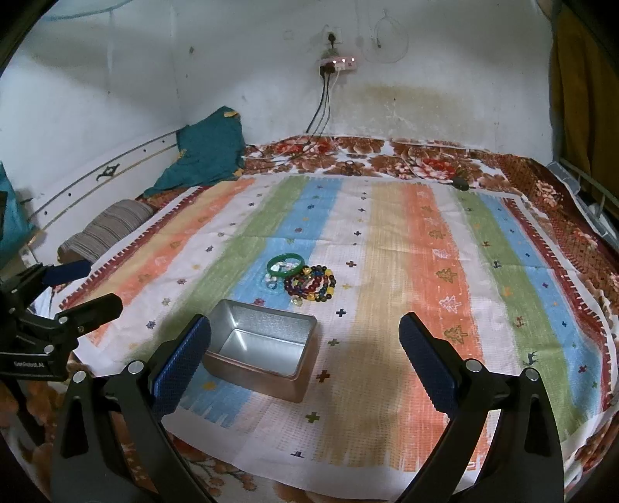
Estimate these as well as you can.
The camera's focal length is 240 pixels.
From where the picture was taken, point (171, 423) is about 7 inches away.
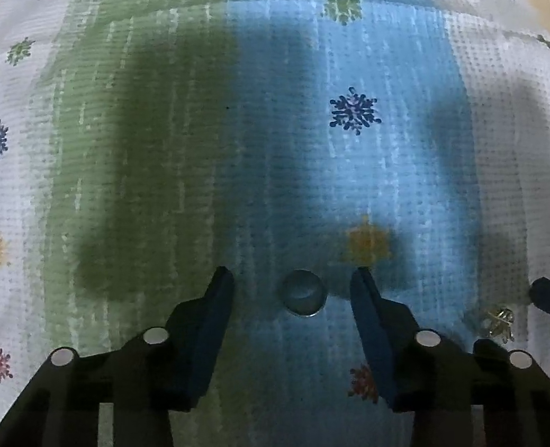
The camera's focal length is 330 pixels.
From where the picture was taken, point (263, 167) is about 5 inches away.
